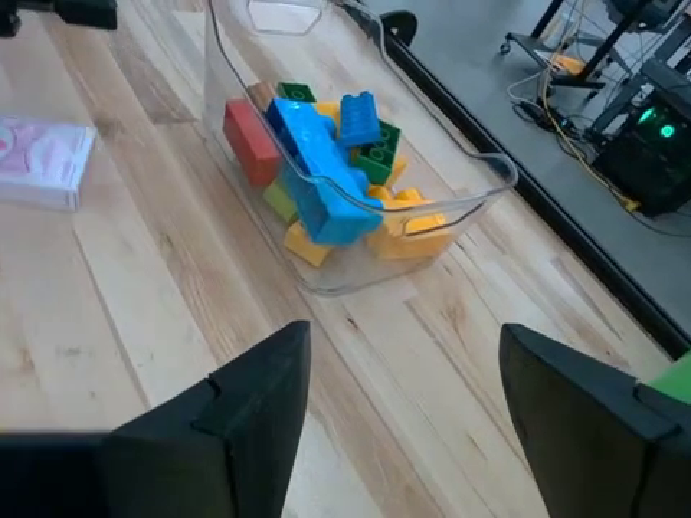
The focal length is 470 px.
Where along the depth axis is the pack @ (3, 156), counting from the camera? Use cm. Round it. about 32cm
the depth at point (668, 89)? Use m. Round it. about 2.43m
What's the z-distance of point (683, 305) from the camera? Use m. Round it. about 2.17m
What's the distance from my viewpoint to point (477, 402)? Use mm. about 344mm
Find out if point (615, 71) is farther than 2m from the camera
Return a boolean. true
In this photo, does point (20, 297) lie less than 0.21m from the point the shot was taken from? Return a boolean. false
